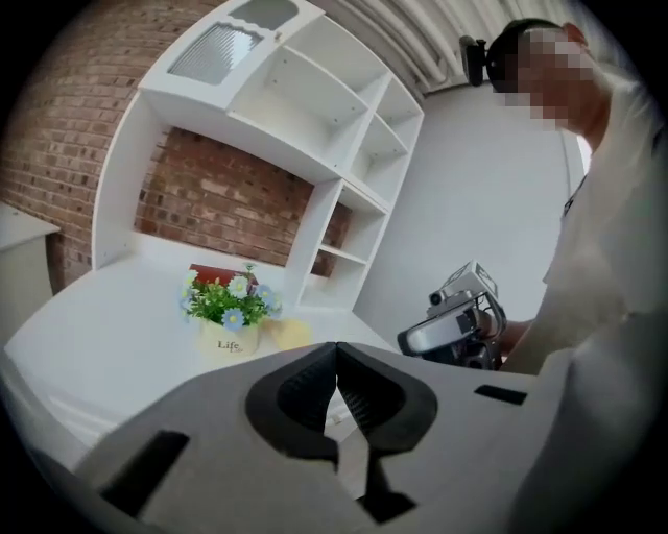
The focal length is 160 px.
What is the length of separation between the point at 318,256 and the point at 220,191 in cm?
61.2

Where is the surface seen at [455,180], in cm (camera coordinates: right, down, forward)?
(74.0, -52.3, 76.5)

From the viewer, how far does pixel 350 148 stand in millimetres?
494

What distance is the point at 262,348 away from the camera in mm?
325

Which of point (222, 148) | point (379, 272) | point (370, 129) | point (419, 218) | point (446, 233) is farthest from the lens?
point (379, 272)

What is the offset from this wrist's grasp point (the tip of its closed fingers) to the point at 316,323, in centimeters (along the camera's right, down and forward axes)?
(-7.3, 15.0, 42.0)

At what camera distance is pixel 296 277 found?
0.62 metres

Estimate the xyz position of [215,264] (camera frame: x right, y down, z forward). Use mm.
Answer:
(-497, -5, 564)

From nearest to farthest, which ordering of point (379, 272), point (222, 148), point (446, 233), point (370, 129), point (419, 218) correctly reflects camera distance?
point (222, 148), point (370, 129), point (446, 233), point (419, 218), point (379, 272)

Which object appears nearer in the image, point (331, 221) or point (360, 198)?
point (360, 198)

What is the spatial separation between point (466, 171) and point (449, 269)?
24.63 inches

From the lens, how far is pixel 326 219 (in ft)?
1.76

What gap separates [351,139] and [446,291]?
60.5cm

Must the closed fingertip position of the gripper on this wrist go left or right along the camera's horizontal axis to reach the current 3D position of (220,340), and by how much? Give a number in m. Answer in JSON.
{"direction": "left", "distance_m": 0.220}

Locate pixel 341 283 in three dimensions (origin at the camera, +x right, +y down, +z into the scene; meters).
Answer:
(0.034, 0.091, 0.817)

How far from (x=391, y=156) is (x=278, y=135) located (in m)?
0.62

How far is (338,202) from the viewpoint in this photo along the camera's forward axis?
0.89 metres

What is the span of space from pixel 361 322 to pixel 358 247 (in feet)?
1.17

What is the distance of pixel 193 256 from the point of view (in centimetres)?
50.8

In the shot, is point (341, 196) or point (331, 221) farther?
point (331, 221)

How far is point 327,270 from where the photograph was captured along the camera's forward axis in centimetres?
100.1

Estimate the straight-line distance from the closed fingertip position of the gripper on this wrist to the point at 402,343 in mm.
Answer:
67

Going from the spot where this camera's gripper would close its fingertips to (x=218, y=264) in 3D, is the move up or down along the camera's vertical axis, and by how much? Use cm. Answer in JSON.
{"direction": "up", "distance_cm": 5.9}

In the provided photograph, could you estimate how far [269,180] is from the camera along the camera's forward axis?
25.64 inches

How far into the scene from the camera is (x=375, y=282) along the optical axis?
1.10 meters

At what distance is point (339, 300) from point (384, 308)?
1.236 ft

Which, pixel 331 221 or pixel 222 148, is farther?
pixel 331 221
